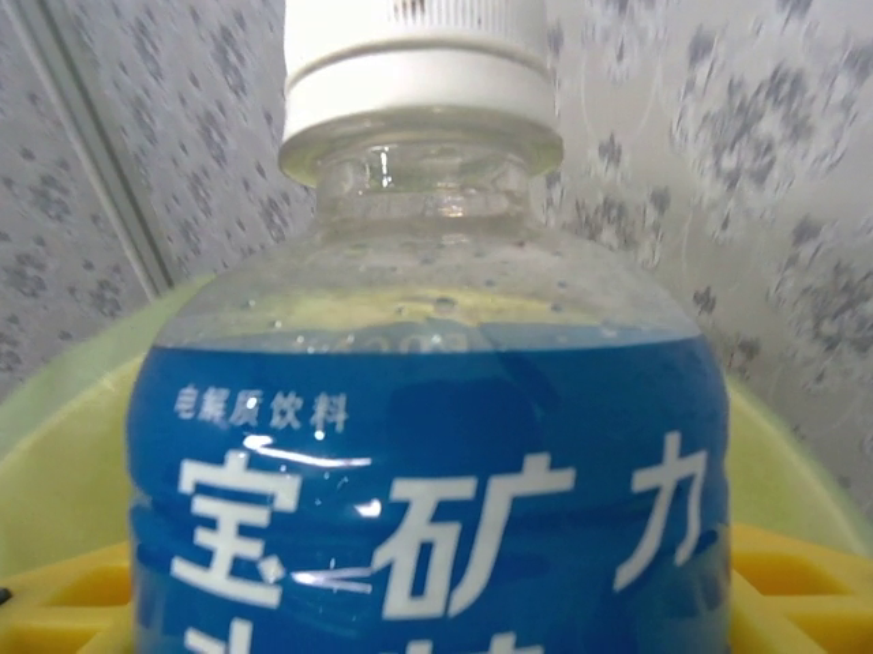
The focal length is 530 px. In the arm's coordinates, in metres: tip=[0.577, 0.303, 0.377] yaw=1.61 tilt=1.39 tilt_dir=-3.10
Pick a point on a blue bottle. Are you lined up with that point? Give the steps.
Blue bottle: pixel (428, 429)
Going straight down, the gripper lands at: (444, 529)
Error right in the picture ≈ 0.001 m
Error up in the picture ≈ -0.021 m (as if seen from straight overhead; perspective puts the point's pixel above the landing spot)
Picture right, in the arm's axes = (cos(yaw), sin(yaw)) = (cos(1.61), sin(1.61)) = (-0.039, 0.999)
Picture up, in the arm's axes = (-sin(yaw), cos(yaw)) = (-0.999, -0.039)
Move = error right * picture right + error up * picture up = 0.001 * (-0.039, 0.999) + (-0.021) * (-0.999, -0.039) = (0.021, 0.002) m
New position = tip + move = (0.577, 0.303) + (0.021, 0.002) = (0.598, 0.305) m
Distance to move = sqrt(0.021^2 + 0.002^2) = 0.021 m
Lined up (within 0.02 m)? 0.021 >= 0.02, so no
